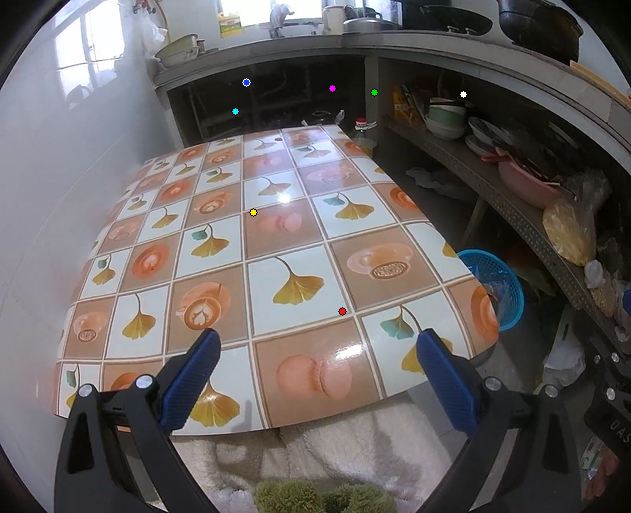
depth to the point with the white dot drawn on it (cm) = 84.4
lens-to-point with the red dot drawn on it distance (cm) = 21.6
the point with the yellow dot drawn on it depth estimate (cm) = 32.9
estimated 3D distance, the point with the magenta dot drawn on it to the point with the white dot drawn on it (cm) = 78.6
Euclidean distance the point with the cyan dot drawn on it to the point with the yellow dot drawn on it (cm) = 141.3
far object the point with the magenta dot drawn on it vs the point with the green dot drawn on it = point with the magenta dot drawn on it
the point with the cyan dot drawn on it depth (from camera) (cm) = 129.9
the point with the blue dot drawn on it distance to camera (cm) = 107.2
